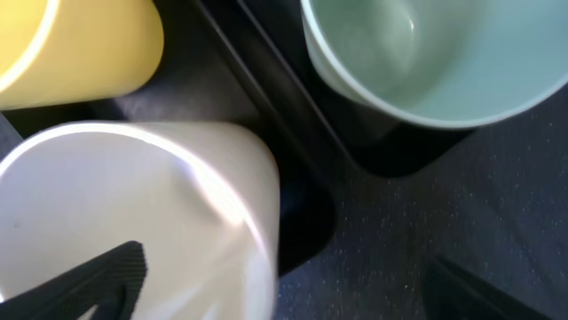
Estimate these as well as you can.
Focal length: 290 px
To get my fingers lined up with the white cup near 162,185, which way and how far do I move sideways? 63 millimetres left, roughly.
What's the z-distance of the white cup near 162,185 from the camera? Approximately 148 millimetres.
